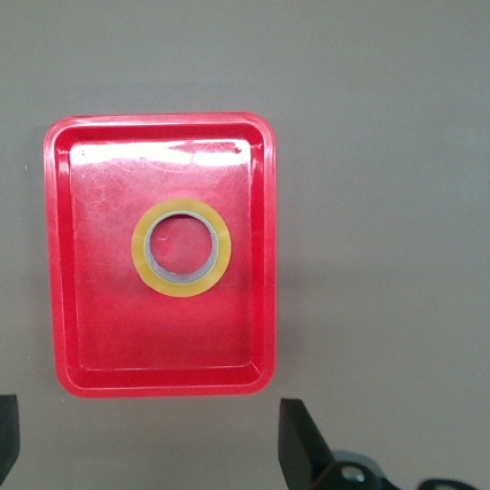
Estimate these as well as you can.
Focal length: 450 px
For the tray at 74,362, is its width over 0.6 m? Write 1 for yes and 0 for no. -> 0
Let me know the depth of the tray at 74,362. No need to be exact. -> 54 cm
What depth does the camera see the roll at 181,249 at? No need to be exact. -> 55 cm
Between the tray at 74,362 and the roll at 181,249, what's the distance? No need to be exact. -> 19 cm
